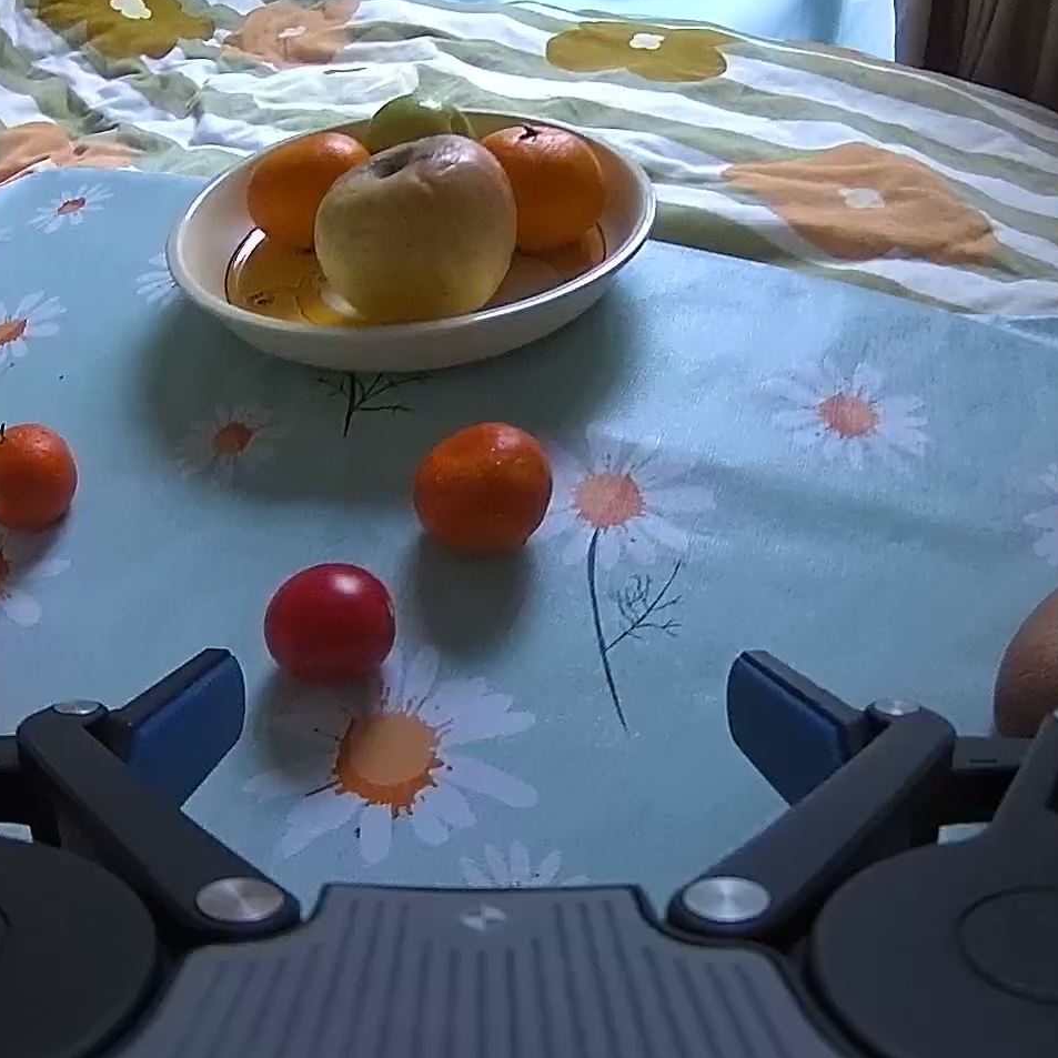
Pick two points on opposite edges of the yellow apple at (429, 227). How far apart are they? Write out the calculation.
Physical size: about 7.1 cm
Edge pixels: (315, 248), (515, 213)
Size in the image = sqrt((515 - 315)^2 + (248 - 213)^2) = 203 px
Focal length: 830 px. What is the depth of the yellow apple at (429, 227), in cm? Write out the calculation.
Distance from the camera = focal length * physical size / size in the image = 830 * 7.1 / 203 = 29.0 cm
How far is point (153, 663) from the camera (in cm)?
21.8
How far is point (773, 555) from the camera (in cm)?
23.4
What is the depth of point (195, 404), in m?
0.30
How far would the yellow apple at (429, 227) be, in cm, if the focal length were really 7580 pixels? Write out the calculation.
Distance from the camera = focal length * physical size / size in the image = 7580 * 7.1 / 203 = 265.1 cm
